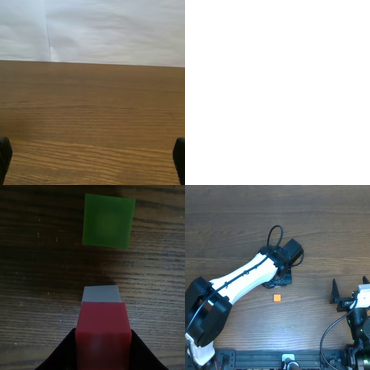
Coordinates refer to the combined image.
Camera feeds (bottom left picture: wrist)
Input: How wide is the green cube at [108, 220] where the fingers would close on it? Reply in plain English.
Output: 26 mm, roughly.
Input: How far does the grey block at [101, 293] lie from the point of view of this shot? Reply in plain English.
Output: The grey block at [101, 293] sits about 117 mm away.
